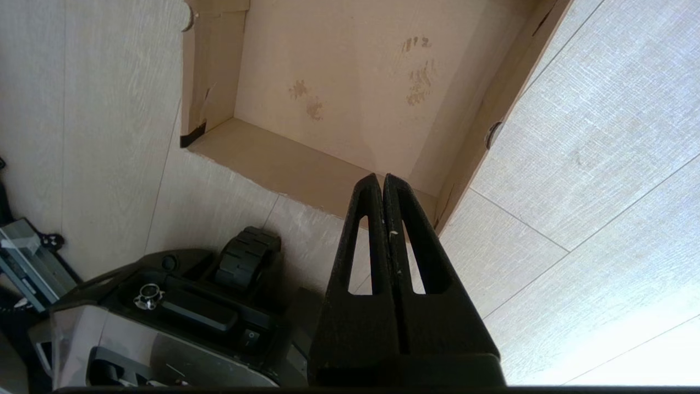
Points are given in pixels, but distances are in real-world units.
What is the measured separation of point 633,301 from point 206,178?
2.254 ft

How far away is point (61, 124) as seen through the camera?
64.2 cm

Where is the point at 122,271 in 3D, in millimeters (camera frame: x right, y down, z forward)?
(-303, 100, 476)

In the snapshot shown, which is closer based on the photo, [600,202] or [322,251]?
[600,202]

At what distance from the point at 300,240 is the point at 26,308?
0.753 meters

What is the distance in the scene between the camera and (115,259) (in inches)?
31.58

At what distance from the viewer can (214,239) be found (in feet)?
2.233

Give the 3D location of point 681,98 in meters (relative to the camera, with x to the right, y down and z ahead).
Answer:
(0.350, -0.104, 0.372)

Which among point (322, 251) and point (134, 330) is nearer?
point (134, 330)

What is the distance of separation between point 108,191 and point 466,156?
674 millimetres

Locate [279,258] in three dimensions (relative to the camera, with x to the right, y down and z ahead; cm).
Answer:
(-12.1, 10.5, 61.0)

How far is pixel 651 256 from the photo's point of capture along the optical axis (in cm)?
46.4

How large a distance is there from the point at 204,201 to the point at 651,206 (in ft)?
2.184

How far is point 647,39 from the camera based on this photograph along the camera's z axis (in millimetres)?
355

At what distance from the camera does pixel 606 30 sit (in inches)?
14.18

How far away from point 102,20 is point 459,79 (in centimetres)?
51.2

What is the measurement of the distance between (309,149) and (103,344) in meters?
0.373

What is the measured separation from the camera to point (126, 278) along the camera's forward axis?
45.8 centimetres

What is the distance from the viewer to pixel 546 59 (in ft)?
1.269

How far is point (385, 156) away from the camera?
1.600 ft

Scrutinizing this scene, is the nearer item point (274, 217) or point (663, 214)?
point (663, 214)
